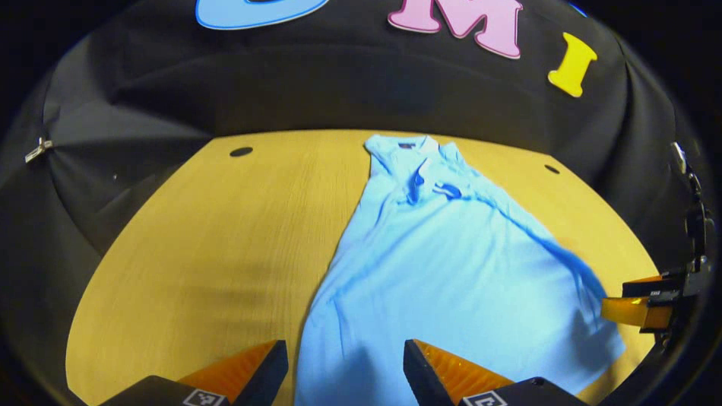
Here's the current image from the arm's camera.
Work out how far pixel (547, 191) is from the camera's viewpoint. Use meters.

About 0.421 m

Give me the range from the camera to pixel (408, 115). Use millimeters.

About 571 mm

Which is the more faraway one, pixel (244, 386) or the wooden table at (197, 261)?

The wooden table at (197, 261)

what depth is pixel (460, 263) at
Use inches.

About 9.5 in

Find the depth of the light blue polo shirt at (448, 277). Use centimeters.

About 22.6 cm

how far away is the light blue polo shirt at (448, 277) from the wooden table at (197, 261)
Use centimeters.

About 27.2 cm

